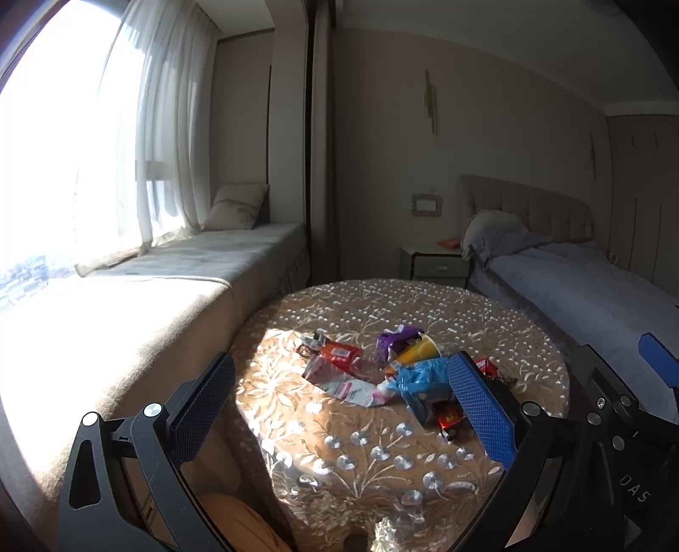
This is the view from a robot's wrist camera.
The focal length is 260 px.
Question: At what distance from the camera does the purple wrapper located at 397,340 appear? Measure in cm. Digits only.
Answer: 43.5

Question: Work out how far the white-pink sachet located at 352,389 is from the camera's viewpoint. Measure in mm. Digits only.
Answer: 396

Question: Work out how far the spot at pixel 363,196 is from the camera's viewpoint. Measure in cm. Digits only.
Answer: 202.1

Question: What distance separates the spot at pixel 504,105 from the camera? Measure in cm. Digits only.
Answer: 167.6

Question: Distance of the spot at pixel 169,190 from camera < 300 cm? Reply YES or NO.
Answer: YES

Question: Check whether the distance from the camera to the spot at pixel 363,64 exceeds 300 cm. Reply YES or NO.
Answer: NO

